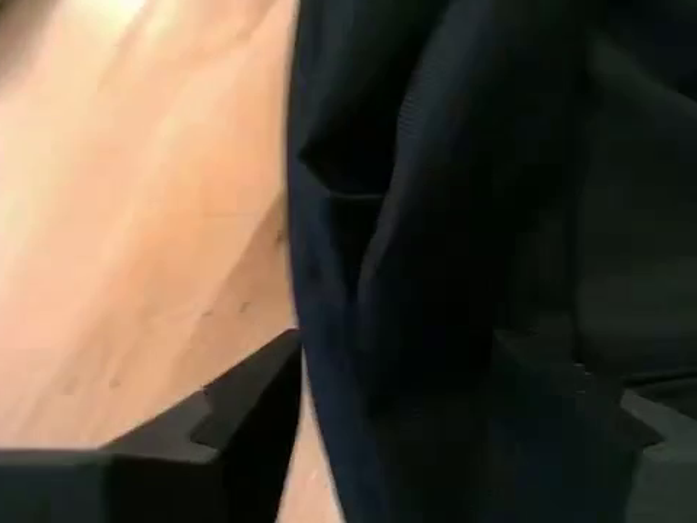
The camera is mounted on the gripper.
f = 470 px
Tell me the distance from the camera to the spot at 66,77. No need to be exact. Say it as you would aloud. nineteen centimetres
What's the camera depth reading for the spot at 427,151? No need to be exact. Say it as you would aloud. ten centimetres
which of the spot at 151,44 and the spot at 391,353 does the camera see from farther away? the spot at 151,44
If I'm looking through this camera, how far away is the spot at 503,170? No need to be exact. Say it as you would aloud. eleven centimetres
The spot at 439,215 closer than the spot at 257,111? yes
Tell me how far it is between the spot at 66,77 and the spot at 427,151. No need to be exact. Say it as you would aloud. seventeen centimetres
